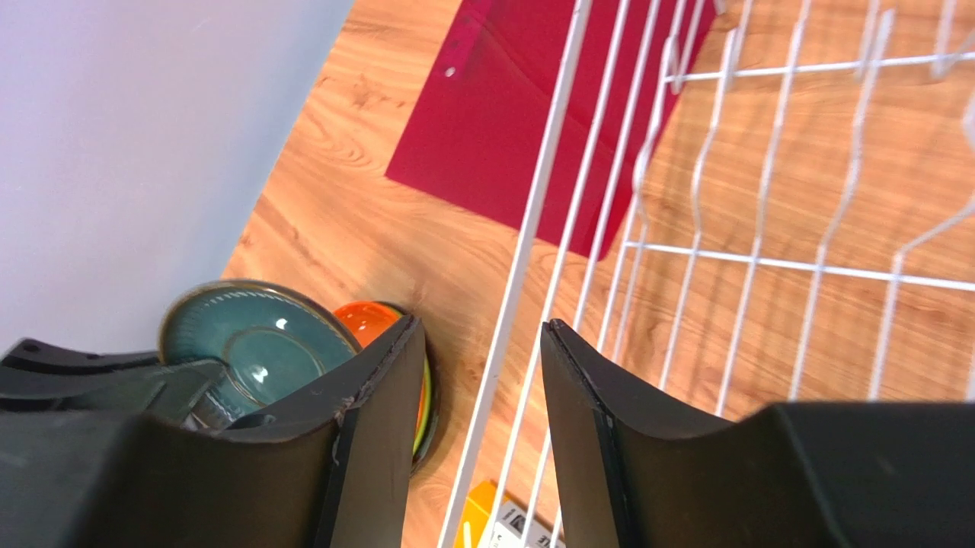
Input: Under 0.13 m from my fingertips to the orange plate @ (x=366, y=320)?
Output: no
